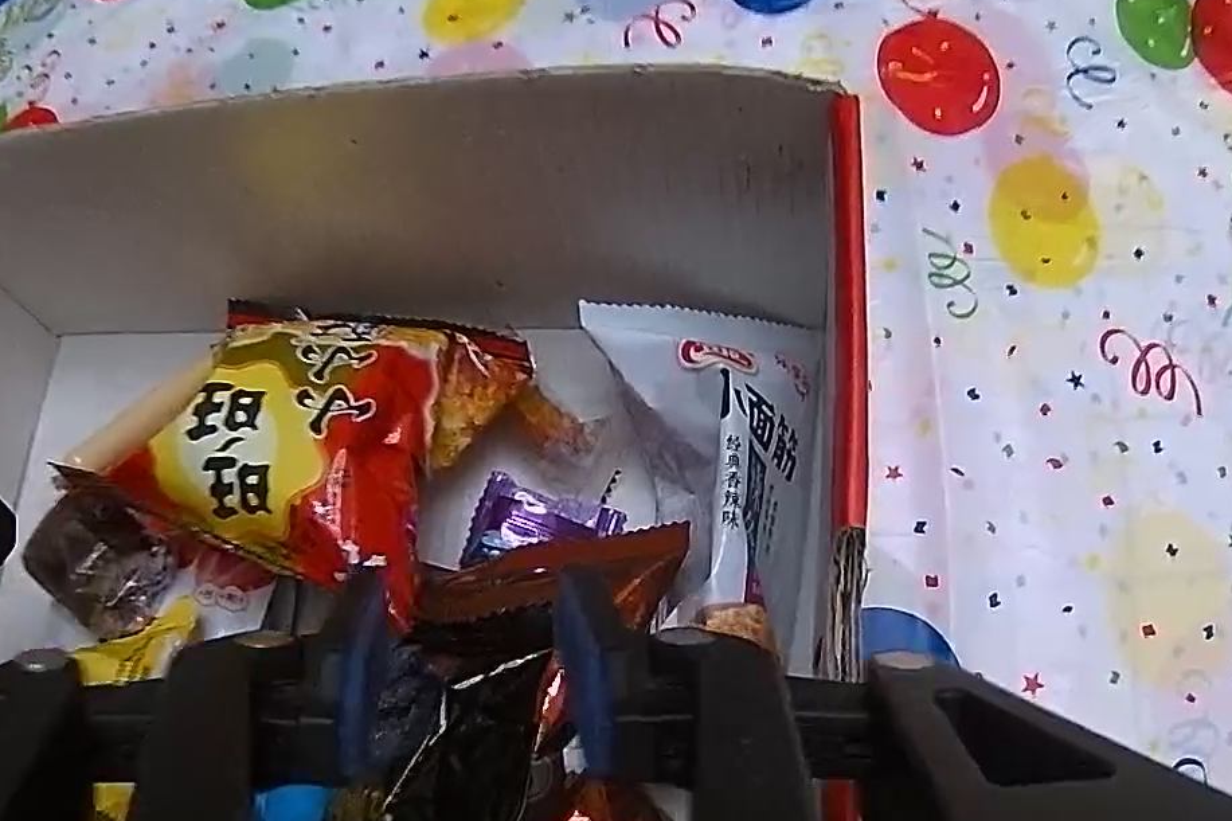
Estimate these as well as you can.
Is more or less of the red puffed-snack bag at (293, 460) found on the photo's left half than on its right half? more
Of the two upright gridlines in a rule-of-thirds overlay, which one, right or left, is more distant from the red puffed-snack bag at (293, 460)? right
